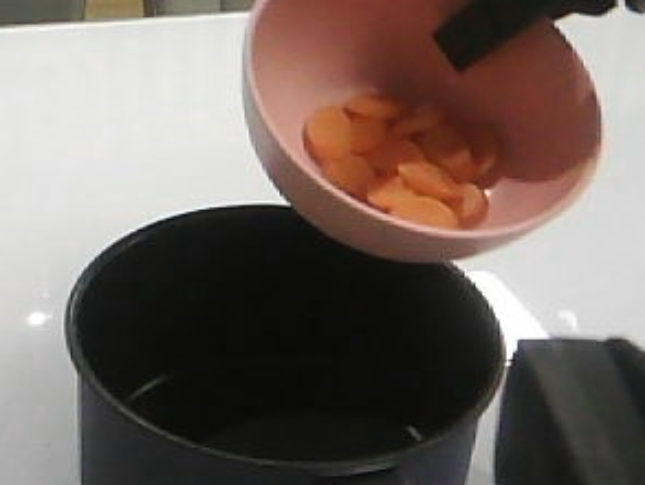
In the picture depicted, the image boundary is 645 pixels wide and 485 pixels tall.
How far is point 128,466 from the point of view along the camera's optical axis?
386 mm

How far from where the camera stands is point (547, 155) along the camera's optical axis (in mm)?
407

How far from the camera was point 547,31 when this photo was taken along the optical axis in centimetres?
40.9

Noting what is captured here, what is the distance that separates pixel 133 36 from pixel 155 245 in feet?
1.52

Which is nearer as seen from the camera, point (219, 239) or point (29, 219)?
point (219, 239)

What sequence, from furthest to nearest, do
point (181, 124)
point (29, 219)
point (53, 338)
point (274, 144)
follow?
point (181, 124) → point (29, 219) → point (53, 338) → point (274, 144)

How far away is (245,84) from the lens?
38.0 centimetres

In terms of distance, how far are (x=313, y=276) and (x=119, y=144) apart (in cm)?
28.0

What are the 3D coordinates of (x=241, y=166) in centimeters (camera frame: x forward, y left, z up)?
(71.5, 5.4, 5.0)

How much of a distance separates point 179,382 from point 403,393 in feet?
0.34

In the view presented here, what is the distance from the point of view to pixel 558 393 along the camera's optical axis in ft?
0.36

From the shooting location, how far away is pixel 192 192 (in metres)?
0.68

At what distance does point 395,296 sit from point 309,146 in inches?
3.77

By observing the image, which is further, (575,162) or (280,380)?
(280,380)

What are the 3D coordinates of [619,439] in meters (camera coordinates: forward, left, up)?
(0.103, -0.027, -0.018)

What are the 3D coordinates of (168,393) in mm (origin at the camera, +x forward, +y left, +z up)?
(496, 70, -68)

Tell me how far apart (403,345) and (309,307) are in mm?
47

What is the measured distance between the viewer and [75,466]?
46.3 centimetres

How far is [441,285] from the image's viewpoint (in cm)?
46.0

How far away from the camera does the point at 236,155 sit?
2.382 feet

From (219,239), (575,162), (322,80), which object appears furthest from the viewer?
(219,239)

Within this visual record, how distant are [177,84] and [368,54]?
1.313 ft

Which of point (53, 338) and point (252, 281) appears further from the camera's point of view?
point (53, 338)
